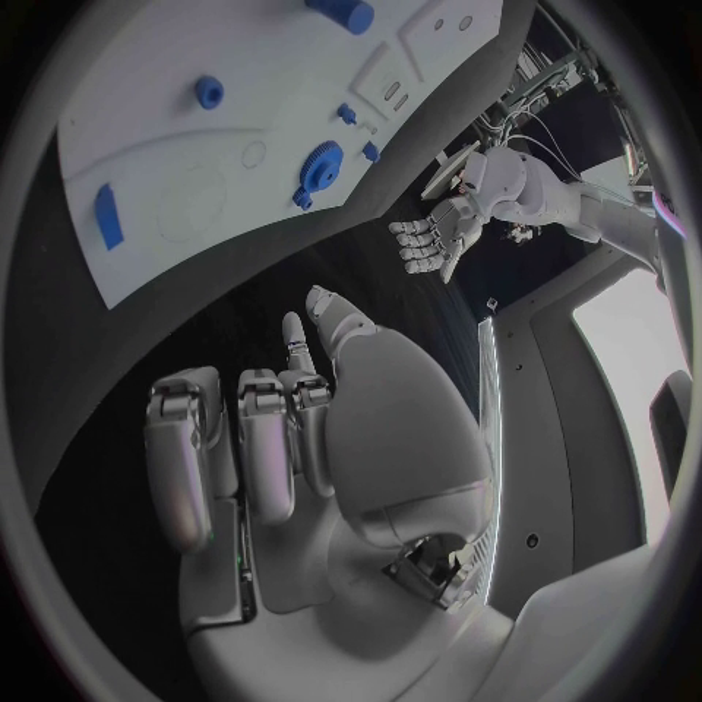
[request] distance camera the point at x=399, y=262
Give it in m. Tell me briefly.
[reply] Around 1.37 m.
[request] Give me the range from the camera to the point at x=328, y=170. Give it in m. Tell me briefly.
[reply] I'd estimate 0.19 m.
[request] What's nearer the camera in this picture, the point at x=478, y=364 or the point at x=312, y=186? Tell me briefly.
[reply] Should be the point at x=312, y=186.
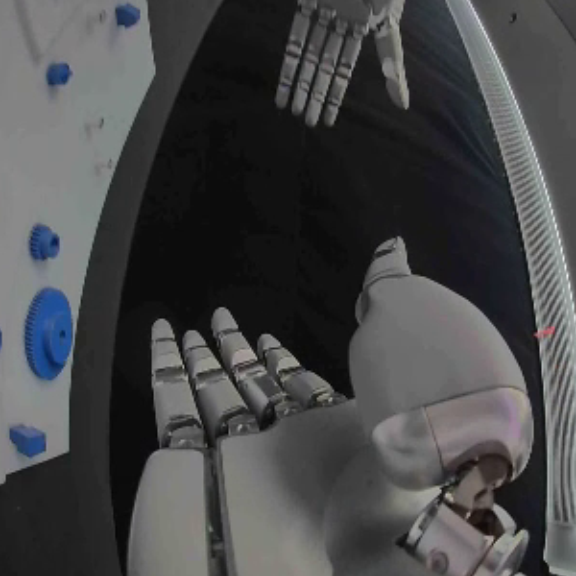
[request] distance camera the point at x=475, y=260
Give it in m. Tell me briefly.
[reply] Around 0.85 m.
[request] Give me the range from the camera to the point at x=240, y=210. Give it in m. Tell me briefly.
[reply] I'd estimate 0.69 m.
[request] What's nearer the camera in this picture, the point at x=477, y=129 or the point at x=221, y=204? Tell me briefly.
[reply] Should be the point at x=221, y=204.
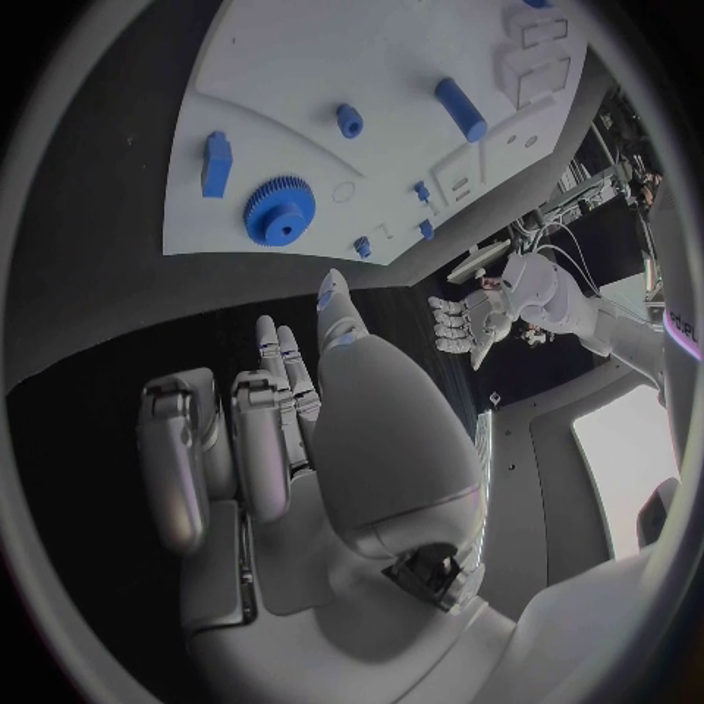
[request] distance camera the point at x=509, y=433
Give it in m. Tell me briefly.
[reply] Around 2.04 m.
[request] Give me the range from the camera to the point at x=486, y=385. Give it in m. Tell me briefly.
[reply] I'd estimate 2.71 m.
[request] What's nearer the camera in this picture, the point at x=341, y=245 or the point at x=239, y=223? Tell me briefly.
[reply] Should be the point at x=239, y=223.
